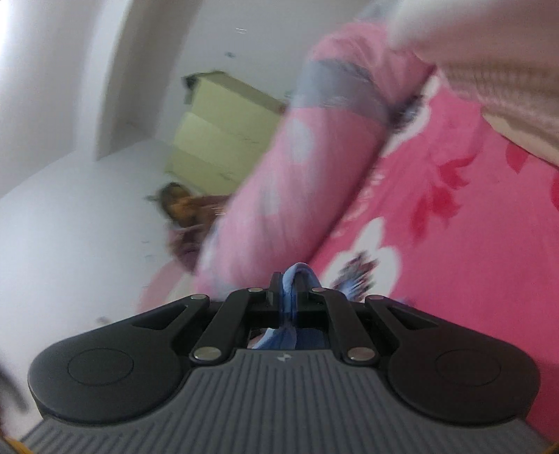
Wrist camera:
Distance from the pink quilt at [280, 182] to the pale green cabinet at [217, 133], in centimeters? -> About 208.4 centimeters
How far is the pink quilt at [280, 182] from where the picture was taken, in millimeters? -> About 585 millimeters
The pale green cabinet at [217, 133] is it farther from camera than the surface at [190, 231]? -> Yes
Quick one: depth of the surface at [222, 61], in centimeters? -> About 221.3 centimeters
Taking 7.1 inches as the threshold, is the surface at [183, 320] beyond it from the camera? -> No
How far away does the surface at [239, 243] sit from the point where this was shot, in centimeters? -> About 65.8 centimeters
